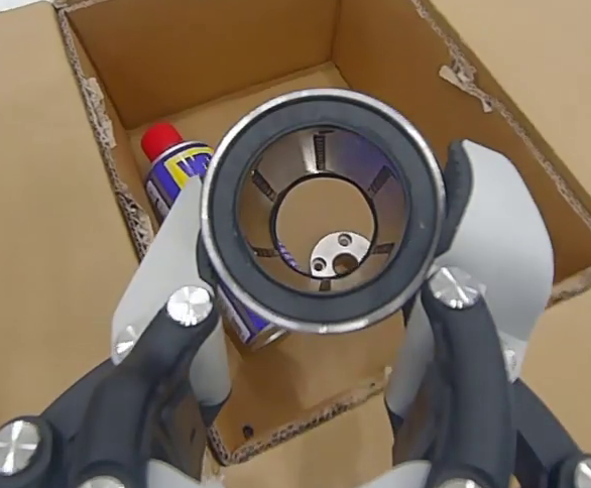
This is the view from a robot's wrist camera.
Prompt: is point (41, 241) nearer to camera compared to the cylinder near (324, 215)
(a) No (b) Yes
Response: b

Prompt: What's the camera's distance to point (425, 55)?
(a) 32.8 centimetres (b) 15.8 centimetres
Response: a

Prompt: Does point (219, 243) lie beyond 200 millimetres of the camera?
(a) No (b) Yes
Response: a

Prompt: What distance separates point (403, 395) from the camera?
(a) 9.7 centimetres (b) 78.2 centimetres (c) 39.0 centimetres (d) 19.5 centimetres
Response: a

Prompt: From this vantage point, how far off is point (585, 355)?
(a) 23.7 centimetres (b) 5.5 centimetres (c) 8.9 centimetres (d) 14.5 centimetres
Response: a

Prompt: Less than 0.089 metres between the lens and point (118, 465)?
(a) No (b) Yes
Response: b

